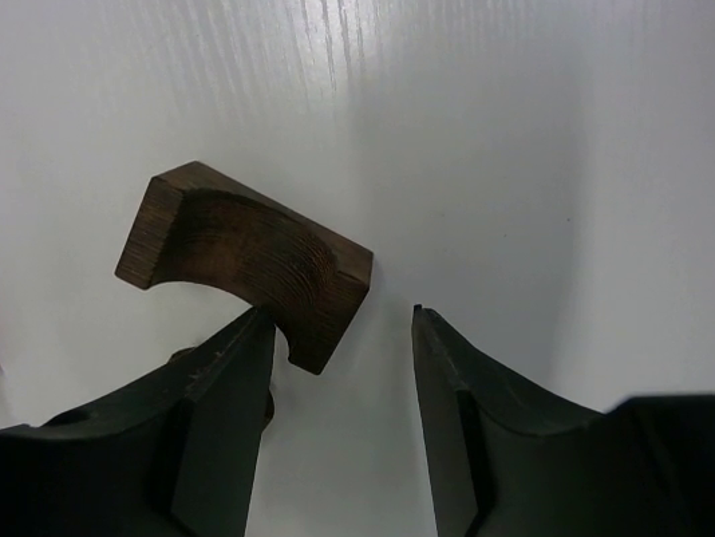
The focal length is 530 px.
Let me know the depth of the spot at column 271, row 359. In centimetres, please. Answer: 15.1 cm
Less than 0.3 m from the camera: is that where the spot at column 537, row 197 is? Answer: yes
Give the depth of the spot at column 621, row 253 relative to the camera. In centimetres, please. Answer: 15.1 cm
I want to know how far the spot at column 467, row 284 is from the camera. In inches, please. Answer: 6.2 in
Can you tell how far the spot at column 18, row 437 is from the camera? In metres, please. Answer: 0.043 m
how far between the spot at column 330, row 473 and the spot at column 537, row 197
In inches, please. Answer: 4.6 in
